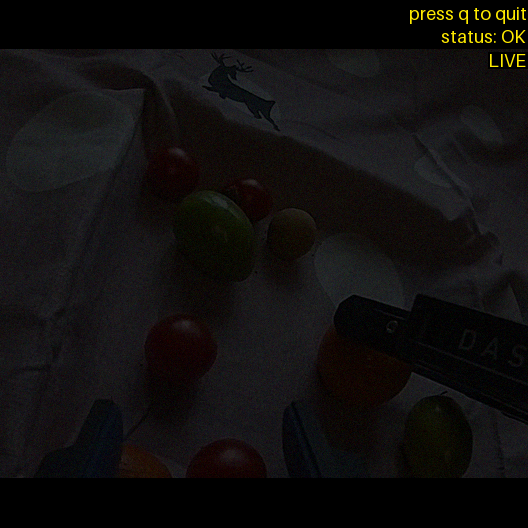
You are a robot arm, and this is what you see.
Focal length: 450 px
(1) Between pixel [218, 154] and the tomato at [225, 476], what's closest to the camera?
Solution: tomato at [225, 476]
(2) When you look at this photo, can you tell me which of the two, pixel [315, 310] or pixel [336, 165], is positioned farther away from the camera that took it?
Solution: pixel [336, 165]
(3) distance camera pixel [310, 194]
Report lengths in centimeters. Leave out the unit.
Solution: 27.5
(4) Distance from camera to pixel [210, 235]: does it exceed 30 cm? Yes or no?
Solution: No
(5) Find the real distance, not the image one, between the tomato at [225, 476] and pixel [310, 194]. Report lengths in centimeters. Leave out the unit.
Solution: 18.3
